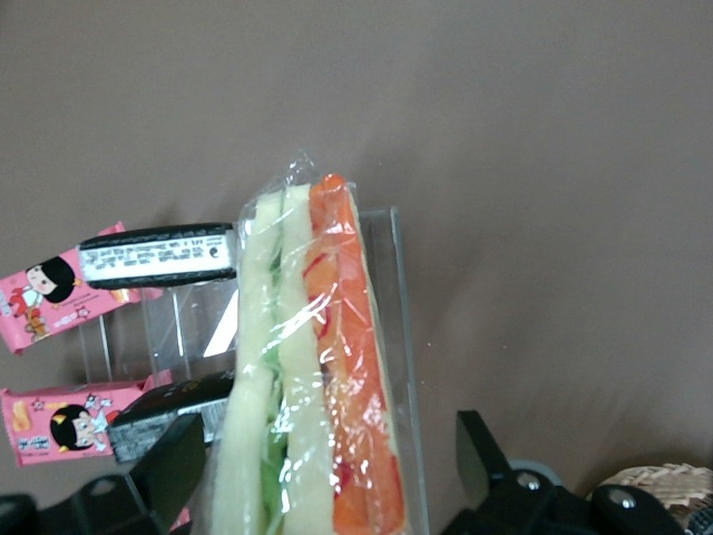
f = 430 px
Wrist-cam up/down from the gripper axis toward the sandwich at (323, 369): up
